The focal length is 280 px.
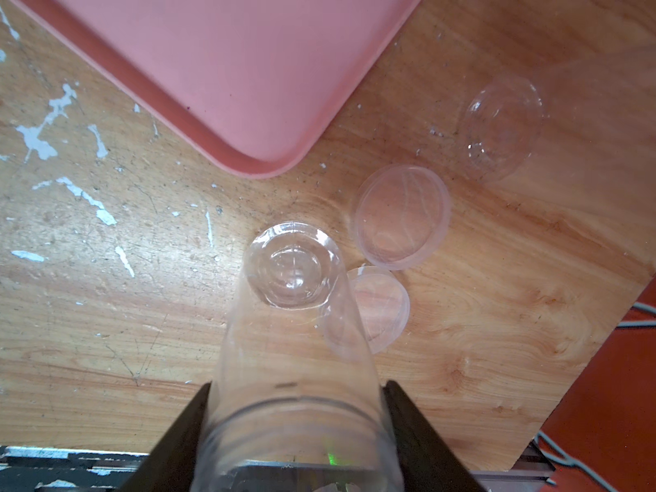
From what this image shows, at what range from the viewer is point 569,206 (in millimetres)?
230

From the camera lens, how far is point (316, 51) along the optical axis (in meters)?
0.140

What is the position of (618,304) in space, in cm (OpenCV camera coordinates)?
(27.4, 5.1, 29.3)

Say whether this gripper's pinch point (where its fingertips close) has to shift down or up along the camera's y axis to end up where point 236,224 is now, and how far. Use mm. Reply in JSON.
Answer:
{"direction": "up", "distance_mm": 61}

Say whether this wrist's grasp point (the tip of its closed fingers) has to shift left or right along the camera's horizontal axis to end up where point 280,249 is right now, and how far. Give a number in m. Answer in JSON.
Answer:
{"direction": "left", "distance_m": 0.022}

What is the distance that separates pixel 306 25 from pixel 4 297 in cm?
21.5

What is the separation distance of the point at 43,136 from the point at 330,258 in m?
0.163

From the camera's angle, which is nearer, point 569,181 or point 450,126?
point 450,126

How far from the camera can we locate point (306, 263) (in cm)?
18.1

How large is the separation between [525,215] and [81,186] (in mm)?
289

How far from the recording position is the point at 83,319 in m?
0.154

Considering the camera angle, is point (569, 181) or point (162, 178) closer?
point (162, 178)

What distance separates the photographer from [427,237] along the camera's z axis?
20.3 cm

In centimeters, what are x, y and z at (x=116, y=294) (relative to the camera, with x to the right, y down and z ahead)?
(-12.8, 2.7, 15.5)

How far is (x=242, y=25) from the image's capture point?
0.416 ft

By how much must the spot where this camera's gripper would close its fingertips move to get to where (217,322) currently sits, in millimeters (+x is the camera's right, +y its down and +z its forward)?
(-66, 0, 84)

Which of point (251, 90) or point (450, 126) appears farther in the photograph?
point (450, 126)

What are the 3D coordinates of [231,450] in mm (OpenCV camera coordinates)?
(-23, 44, 62)

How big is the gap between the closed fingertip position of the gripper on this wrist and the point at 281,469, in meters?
0.032

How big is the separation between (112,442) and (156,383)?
0.060 metres

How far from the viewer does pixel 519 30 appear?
6.69 inches

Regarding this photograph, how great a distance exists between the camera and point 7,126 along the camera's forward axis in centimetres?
11.4

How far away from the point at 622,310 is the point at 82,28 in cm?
45.9

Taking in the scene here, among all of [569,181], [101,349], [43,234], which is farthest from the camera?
[569,181]

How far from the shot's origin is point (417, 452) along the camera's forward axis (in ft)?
0.215

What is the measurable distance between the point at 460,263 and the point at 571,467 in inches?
13.14

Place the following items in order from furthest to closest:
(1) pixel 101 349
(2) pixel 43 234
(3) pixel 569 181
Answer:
(3) pixel 569 181, (1) pixel 101 349, (2) pixel 43 234
